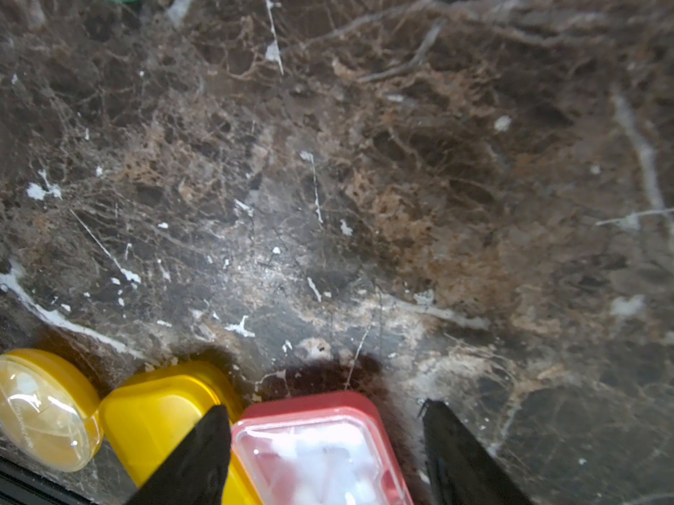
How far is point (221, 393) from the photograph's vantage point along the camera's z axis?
0.466 feet

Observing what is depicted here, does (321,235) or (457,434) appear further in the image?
(321,235)

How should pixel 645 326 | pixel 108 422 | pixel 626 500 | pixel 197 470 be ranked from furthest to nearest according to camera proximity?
1. pixel 108 422
2. pixel 626 500
3. pixel 645 326
4. pixel 197 470

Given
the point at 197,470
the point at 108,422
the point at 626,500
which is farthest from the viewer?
the point at 108,422

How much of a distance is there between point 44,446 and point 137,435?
0.07 metres

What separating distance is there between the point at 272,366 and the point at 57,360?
0.415 ft

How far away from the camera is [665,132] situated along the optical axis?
0.09 meters

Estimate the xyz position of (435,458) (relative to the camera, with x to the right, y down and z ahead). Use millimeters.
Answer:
(28, 54, 89)

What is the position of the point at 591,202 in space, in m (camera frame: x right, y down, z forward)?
(0.076, -0.014, 0.094)

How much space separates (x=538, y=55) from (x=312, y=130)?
67mm

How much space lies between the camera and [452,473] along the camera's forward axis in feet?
0.26

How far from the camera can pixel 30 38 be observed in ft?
0.37

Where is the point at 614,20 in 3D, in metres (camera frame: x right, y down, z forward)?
(0.070, -0.055, 0.079)

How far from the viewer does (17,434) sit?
0.17 metres

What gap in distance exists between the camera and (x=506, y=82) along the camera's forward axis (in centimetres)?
8.8

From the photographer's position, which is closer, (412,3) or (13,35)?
(412,3)

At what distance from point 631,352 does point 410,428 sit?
0.273 feet

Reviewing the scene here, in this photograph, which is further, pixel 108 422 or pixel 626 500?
pixel 108 422

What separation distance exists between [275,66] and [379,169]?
4.6cm

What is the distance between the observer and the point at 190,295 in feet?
0.45

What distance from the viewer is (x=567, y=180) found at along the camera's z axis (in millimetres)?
93

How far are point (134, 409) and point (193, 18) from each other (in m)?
0.16

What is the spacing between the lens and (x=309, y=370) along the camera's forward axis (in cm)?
13.8
